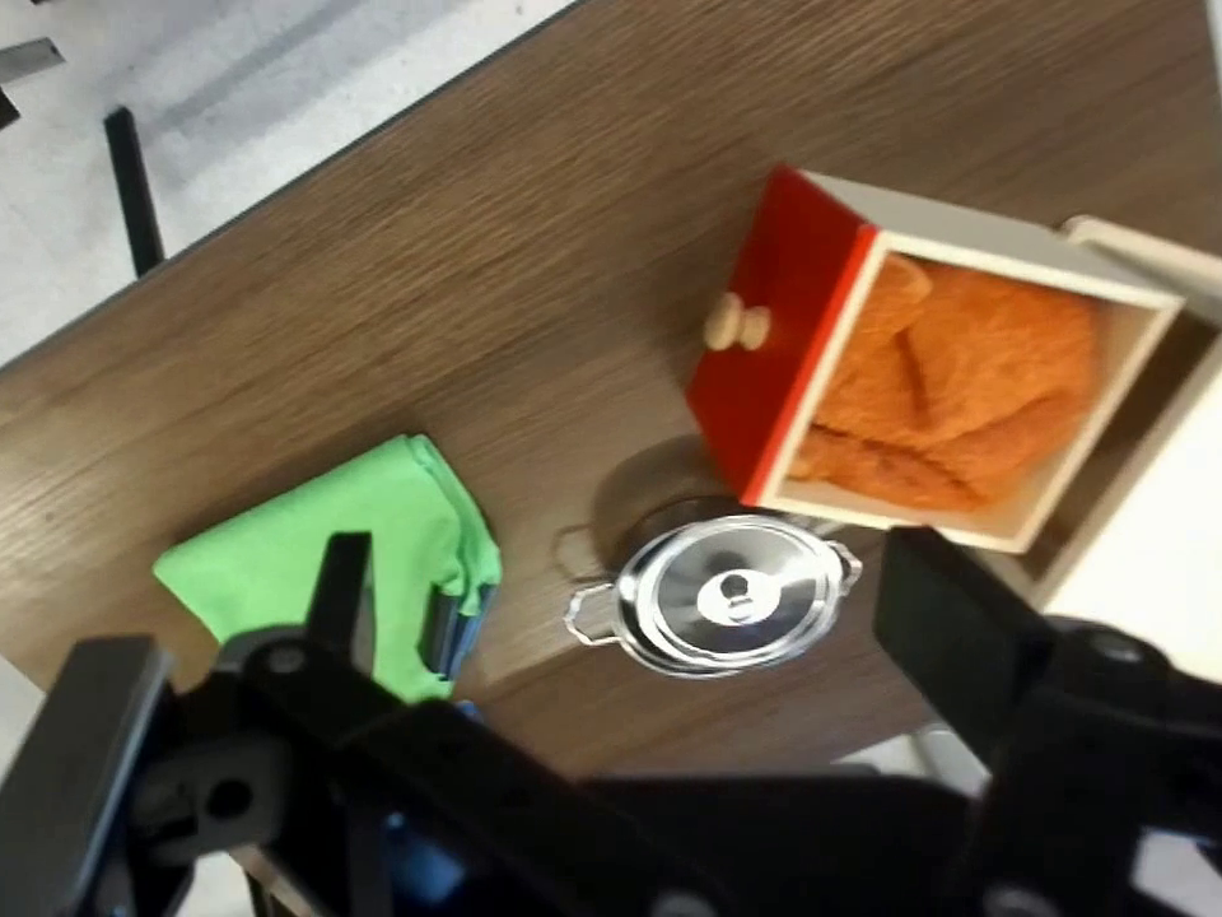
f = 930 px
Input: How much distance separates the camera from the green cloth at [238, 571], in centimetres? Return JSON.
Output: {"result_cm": 46.9}
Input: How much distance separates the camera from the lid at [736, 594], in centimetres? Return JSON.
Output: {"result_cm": 46.9}
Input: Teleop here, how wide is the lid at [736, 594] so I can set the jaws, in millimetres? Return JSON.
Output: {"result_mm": 105}
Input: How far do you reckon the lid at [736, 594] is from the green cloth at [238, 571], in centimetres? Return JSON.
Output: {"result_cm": 25.0}
